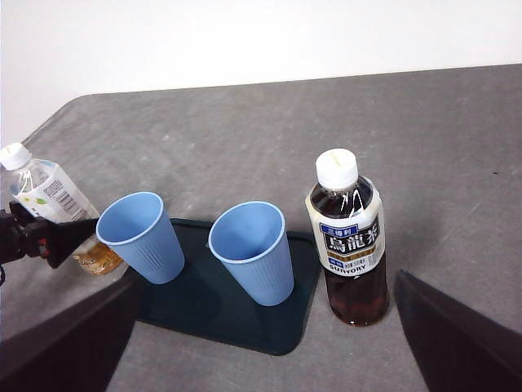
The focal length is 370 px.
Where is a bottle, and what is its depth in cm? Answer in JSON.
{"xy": [343, 203], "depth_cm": 28.5}
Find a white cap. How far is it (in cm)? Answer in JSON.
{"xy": [336, 165], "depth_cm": 27.7}
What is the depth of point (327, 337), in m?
0.396
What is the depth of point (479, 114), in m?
0.583
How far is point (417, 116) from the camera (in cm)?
61.6
